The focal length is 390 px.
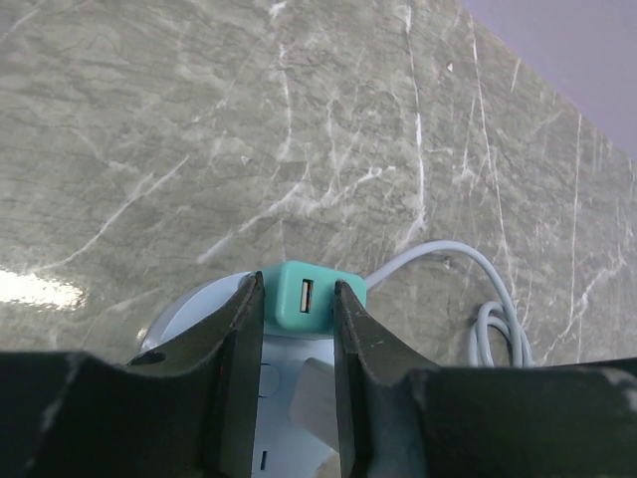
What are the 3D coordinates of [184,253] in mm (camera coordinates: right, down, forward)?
(-67, 6, 197)

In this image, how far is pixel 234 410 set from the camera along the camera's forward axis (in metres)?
0.074

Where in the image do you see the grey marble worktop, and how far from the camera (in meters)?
(199, 119), 0.216 meters

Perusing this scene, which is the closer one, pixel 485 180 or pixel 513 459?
pixel 513 459

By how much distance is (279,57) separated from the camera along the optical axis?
25.7 cm

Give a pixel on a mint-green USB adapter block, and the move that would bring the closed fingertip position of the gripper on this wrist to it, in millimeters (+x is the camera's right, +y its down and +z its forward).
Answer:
(302, 299), offset (0, 4, -2)

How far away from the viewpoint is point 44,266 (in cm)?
16.3

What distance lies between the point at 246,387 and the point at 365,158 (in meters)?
0.222

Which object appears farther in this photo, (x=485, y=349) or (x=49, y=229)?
(x=485, y=349)

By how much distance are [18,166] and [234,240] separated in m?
0.101

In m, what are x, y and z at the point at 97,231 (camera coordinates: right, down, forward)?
(-0.101, -0.005, 0.177)

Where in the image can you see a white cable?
(486, 264)

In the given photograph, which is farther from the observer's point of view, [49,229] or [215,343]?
[49,229]

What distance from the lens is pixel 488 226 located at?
0.352 metres

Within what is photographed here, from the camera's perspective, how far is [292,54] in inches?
10.39

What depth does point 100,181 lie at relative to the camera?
0.596ft

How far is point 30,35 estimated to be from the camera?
0.178 meters

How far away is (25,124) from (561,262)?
1.539ft

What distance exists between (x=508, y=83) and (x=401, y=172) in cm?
23.3

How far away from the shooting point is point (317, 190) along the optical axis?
0.825ft
